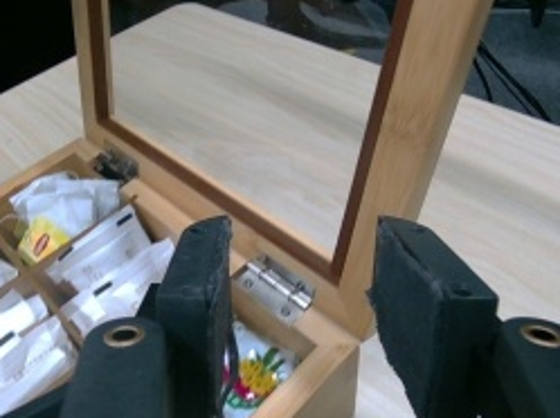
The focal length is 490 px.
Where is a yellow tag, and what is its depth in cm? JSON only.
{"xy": [43, 239], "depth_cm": 27.9}
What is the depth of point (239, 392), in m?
0.211
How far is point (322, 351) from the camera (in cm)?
19.9
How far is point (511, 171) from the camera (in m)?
0.361
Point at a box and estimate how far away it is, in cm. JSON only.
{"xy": [176, 192], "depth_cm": 26.5}
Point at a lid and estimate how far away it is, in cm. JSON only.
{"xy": [275, 77], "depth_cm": 20.2}
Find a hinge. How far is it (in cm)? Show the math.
Location: (266, 279)
Edges: (262, 302), (288, 271)
Apparent size = sqrt((288 - 262)^2 + (302 - 271)^2) = 40 px
Physical size: about 1.8 cm
Depth = focal length * physical size / apparent size = 490 * 1.8 / 40 = 22.1 cm
